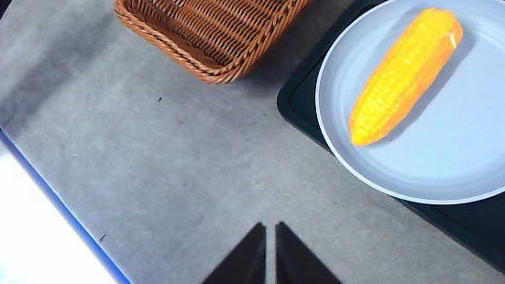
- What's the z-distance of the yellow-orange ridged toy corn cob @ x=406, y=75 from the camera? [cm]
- 33.7 cm
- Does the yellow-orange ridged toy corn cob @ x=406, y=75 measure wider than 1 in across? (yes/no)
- Yes
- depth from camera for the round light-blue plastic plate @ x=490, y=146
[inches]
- 13.2 in
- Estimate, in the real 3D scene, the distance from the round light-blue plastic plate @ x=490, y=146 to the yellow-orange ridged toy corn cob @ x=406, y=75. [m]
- 0.089 m
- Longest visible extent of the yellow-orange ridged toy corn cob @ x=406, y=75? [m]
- 0.135 m
